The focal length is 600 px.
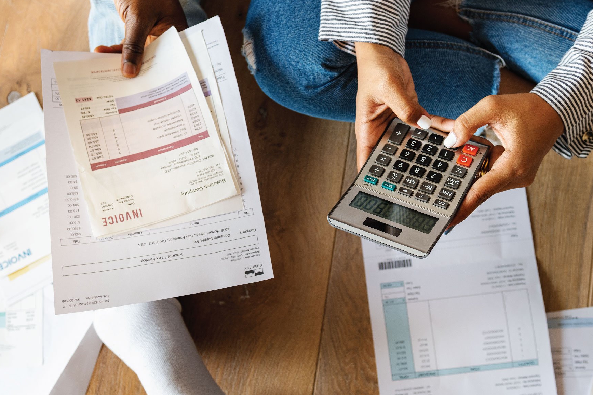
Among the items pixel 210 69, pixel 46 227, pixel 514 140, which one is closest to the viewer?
pixel 514 140

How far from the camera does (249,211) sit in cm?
63

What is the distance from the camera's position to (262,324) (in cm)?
79

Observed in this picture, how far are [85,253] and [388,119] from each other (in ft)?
1.10

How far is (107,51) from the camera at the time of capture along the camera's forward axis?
0.69 meters

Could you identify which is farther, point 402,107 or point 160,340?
point 160,340

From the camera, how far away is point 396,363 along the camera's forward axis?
0.76 meters

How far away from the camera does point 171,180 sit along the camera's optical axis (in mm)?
631

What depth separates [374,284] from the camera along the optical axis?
0.78m

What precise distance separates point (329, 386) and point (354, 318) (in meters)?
0.09

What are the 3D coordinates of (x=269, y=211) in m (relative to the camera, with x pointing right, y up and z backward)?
(-0.04, -0.02, -0.81)

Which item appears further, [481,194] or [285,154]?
[285,154]

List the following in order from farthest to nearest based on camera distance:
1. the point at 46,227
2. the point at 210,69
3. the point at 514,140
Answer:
1. the point at 46,227
2. the point at 210,69
3. the point at 514,140

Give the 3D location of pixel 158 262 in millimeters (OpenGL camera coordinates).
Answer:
(-139, -67, -622)

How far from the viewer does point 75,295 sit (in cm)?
62

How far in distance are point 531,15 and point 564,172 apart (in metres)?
0.22

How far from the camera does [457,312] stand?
29.8 inches

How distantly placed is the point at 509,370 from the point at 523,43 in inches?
15.8

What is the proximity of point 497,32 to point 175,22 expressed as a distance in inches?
14.9

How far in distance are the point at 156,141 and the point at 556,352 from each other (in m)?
0.55

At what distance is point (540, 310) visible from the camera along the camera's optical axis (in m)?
0.74

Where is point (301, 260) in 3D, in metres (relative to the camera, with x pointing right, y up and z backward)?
(0.01, -0.08, -0.80)

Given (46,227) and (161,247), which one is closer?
(161,247)
